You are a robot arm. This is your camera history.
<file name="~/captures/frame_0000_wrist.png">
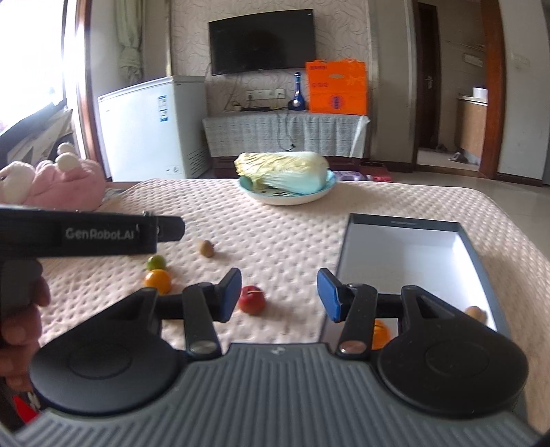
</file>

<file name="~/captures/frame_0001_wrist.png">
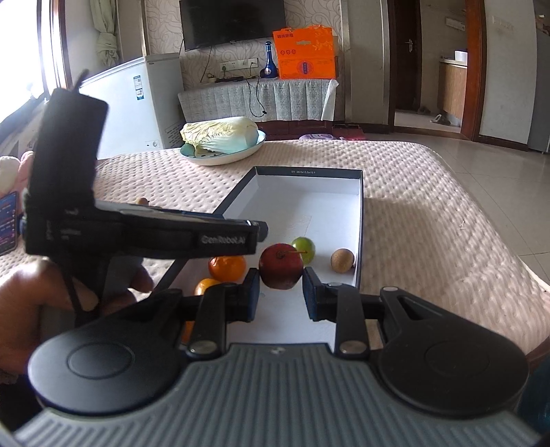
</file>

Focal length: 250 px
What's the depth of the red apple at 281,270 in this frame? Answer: 0.134 m
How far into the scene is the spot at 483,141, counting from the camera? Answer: 1.884 m
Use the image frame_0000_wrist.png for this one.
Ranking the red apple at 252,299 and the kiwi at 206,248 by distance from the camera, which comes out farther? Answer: The kiwi
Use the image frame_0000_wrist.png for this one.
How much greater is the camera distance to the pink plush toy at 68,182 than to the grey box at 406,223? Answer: 0.080 m
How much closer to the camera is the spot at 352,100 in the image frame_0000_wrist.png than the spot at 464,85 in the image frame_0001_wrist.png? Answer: 0.455 m
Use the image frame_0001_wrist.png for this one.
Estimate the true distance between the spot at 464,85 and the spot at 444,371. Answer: 3.132 m
